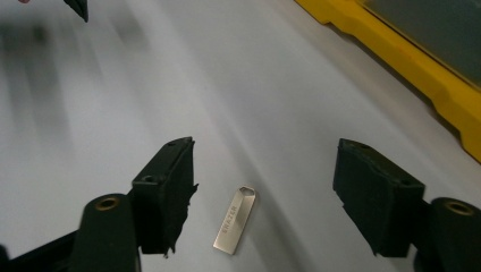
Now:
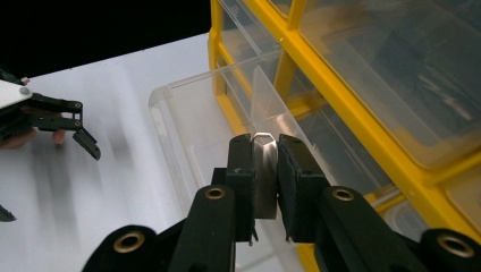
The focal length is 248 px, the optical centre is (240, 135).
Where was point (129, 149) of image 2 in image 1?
[141, 30]
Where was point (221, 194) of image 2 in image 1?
on the gripper
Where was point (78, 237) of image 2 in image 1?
[72, 144]
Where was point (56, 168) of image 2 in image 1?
[37, 62]
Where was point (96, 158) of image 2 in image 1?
[85, 9]
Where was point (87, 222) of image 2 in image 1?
[85, 123]
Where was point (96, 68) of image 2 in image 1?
out of view
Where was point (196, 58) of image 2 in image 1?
out of view
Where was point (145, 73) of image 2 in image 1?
out of view
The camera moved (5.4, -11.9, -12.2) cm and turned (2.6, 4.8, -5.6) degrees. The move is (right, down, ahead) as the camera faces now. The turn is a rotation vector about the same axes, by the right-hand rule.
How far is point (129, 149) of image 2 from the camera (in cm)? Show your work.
Match in image 1: (141, 30)
Lens distortion: small
Without the rotation = (141, 30) rotated by (-2.6, -4.8, 5.6) degrees = (129, 29)
Parallax in y = 29 - 149 = -120 px
Pixels from centre = 29 - 135 = -106 px
Depth = (focal length · move down - pixels from centre · move ahead) / parallax = (248 · (-11.9) - (-106) · (-12.2)) / (-120) = (-2951.2 - 1293.2) / (-120) = -4244.4 / (-120) = 35.4 cm
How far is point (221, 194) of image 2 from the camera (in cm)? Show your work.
Match in image 1: it moves with the camera, so can't triangulate
Depth by eye ≈ 6.9 cm
